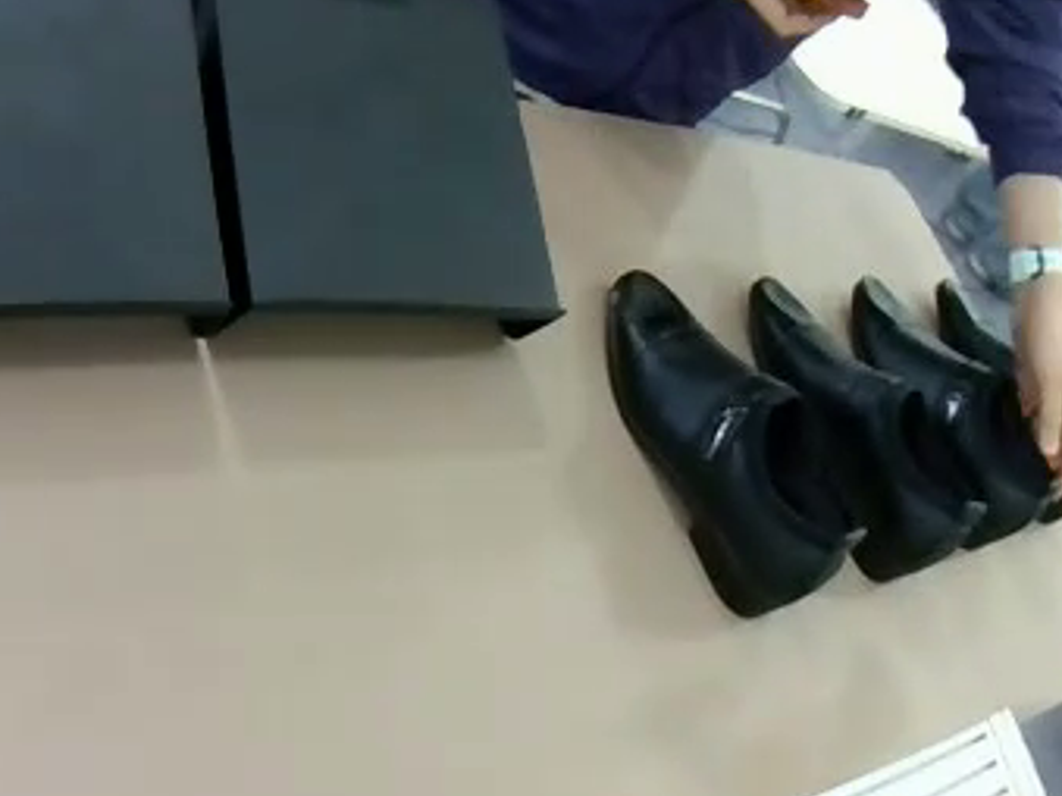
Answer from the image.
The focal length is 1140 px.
Operator: width check, the shoe at pixel <734, 440> vs 180 millimeters: is it wider
(A) No
(B) Yes
Robot: A
